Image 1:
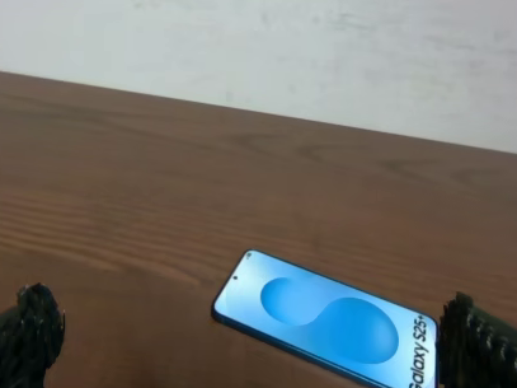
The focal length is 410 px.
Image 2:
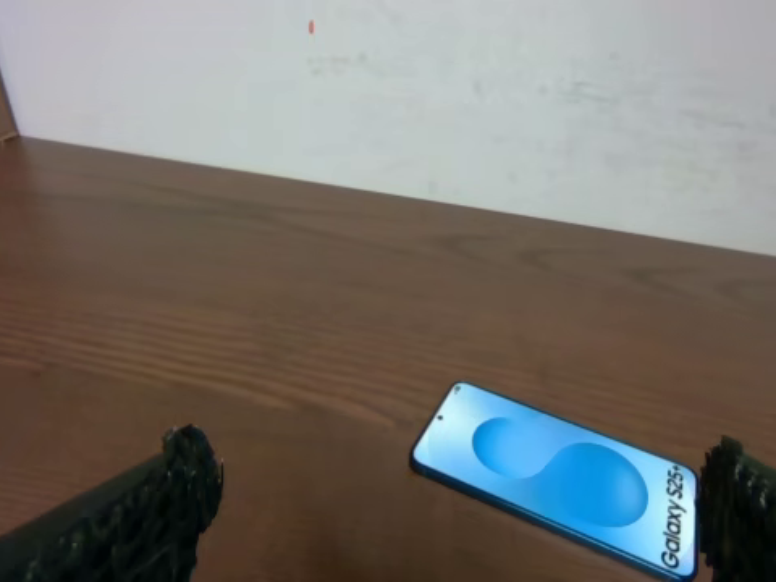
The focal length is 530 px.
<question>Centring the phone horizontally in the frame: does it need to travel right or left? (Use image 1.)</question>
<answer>left</answer>
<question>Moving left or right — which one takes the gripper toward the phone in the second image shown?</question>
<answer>right</answer>
